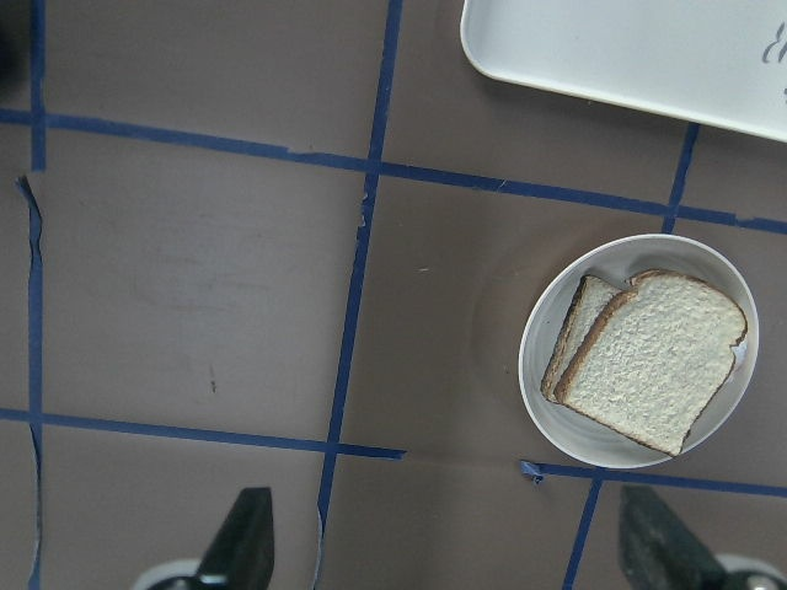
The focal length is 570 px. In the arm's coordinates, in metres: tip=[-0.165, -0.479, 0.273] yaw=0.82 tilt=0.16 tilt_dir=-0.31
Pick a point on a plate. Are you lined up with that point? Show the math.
Plate: at (616, 261)
Where the gripper would land: (387, 274)
Offset right in the picture: about 0.183 m
Offset up in the picture: about 0.004 m
Picture right, in the arm's axes = (cos(yaw), sin(yaw)) = (cos(0.82), sin(0.82)) = (0.682, 0.731)
Picture up, in the arm's axes = (-sin(yaw), cos(yaw)) = (-0.731, 0.682)
Move = offset right * picture right + offset up * picture up = 0.183 * (0.682, 0.731) + 0.004 * (-0.731, 0.682) = (0.122, 0.137) m
New position = tip + move = (-0.165, -0.479) + (0.122, 0.137) = (-0.043, -0.342) m
Length of the move = sqrt(0.122^2 + 0.137^2) = 0.183 m
Lined up (within 0.02 m)? 0.183 >= 0.02, so no
